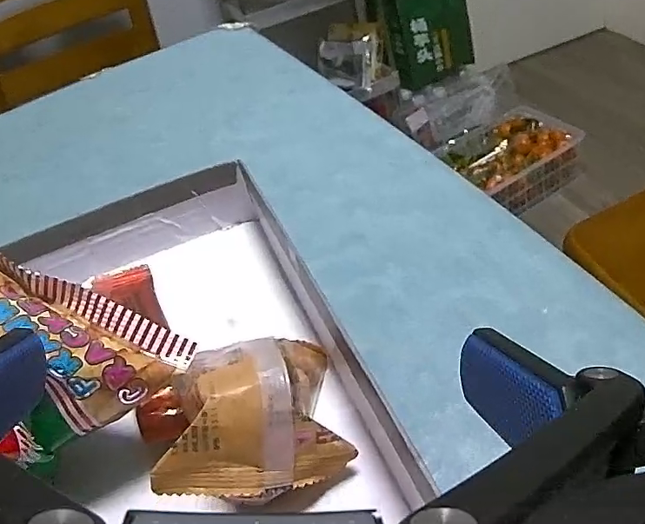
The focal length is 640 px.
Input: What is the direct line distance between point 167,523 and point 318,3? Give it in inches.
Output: roughly 56.3 inches
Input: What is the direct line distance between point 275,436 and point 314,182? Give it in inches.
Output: roughly 8.4 inches
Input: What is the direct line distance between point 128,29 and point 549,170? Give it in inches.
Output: roughly 41.1 inches
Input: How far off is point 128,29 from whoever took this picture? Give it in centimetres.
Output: Maybe 129.0 centimetres.
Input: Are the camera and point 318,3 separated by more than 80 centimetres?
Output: Yes.
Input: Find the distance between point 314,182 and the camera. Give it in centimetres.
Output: Maybe 37.9 centimetres.
